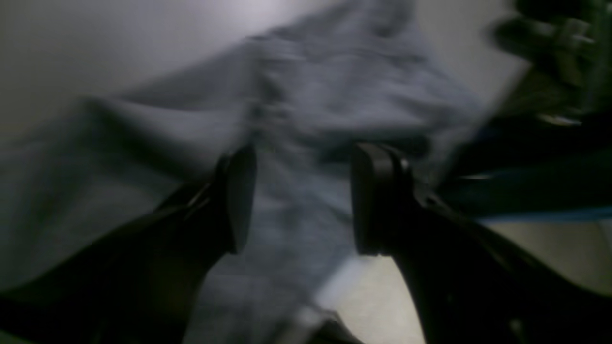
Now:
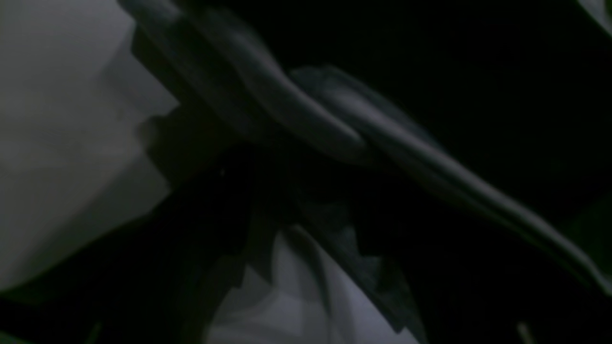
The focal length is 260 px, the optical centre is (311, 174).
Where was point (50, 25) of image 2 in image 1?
[119, 87]
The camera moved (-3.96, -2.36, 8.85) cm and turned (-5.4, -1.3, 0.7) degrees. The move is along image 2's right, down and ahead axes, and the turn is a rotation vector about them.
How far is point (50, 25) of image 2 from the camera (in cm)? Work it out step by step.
In image 1: (119, 87)
Lens distortion: too large to triangulate
Depth ≈ 9.1 cm
